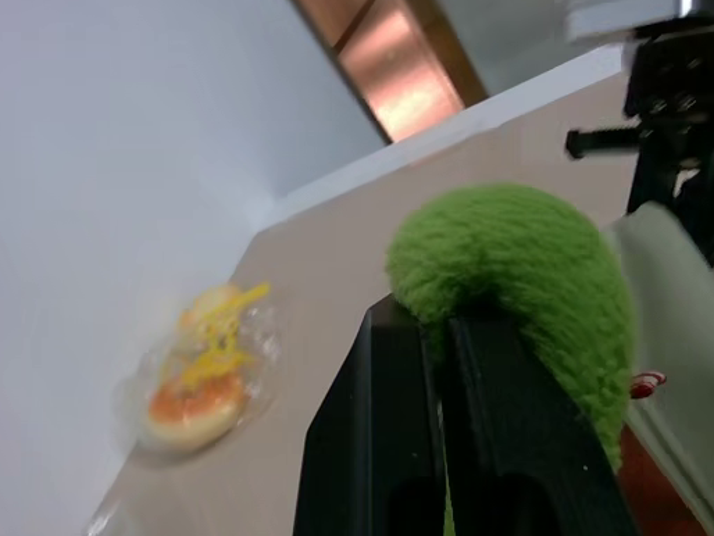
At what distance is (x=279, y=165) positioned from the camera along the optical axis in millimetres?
904

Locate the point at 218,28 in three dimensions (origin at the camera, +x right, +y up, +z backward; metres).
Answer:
(-0.220, 0.385, -0.885)

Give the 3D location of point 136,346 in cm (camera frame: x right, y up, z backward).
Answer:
(-23.9, -8.6, -60.1)

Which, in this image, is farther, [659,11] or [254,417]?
[254,417]

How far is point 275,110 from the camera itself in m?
0.943

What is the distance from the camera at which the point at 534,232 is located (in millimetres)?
80

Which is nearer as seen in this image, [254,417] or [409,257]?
[409,257]

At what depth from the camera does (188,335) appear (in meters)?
0.535

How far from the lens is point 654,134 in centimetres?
19.4

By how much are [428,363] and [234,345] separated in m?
0.447

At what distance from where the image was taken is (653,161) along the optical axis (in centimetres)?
19.5

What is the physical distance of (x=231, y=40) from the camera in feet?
2.955

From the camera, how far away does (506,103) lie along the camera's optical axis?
2.158 feet

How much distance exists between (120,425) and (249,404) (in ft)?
0.406

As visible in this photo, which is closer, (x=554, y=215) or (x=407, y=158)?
(x=554, y=215)

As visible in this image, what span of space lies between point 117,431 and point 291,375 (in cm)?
16.1

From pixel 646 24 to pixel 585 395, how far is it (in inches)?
5.35

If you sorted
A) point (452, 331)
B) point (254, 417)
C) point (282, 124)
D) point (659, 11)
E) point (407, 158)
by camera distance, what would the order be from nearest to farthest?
point (452, 331) < point (659, 11) < point (254, 417) < point (407, 158) < point (282, 124)

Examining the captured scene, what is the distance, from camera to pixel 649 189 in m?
0.196

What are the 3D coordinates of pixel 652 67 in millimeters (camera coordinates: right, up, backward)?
(103, 70, -185)

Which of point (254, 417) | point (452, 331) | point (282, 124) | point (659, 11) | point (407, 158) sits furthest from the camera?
point (282, 124)

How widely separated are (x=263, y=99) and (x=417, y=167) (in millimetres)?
378
